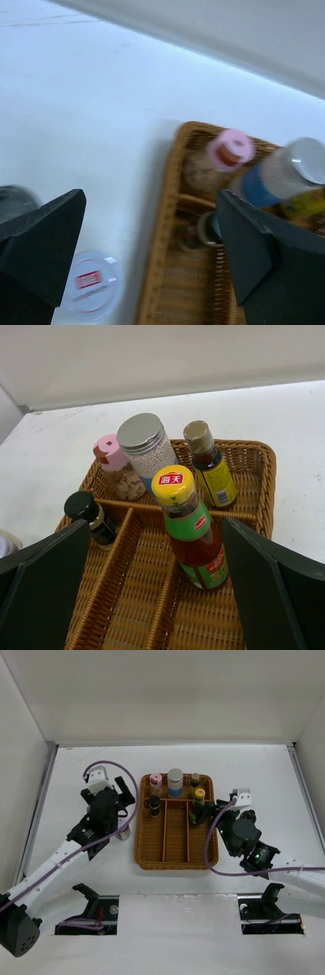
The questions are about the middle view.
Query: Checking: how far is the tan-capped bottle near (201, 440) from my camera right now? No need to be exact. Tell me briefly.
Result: The z-distance from the camera to the tan-capped bottle near (201, 440) is 28 cm.
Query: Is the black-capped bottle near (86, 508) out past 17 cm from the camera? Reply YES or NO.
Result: YES
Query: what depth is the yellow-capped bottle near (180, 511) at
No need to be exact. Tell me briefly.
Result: The distance from the camera to the yellow-capped bottle near (180, 511) is 21 cm.
